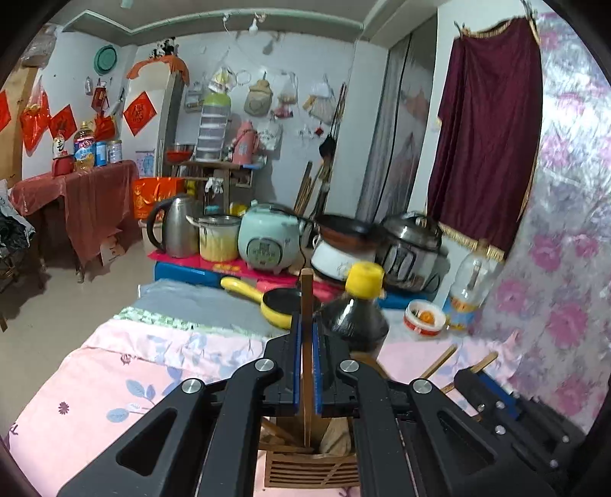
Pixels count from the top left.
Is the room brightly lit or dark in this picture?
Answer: The room is fairly brightly lit.
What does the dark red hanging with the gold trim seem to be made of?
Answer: It seems to be made of fabric.
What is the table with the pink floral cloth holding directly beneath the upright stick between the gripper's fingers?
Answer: A slatted holder
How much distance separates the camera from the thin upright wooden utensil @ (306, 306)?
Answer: 0.116 meters
